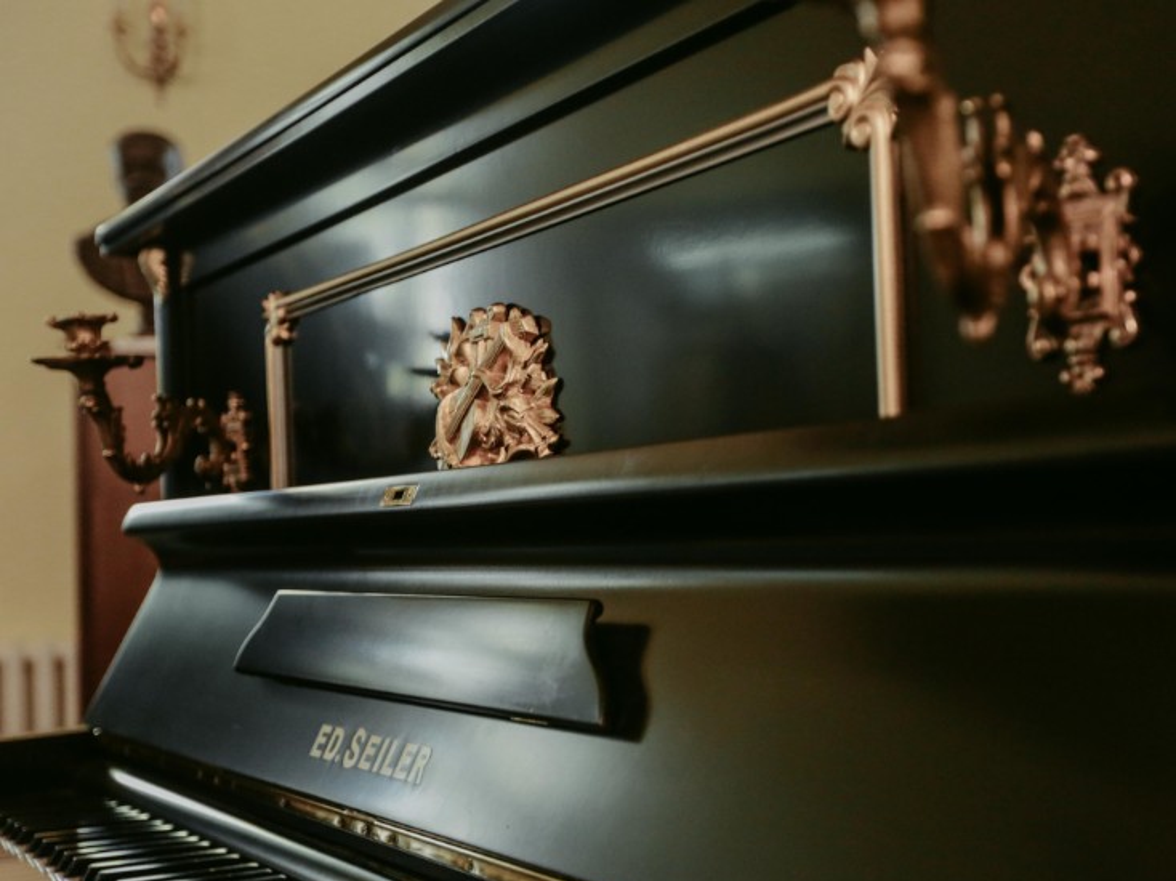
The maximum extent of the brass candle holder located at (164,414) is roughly 0.20m.
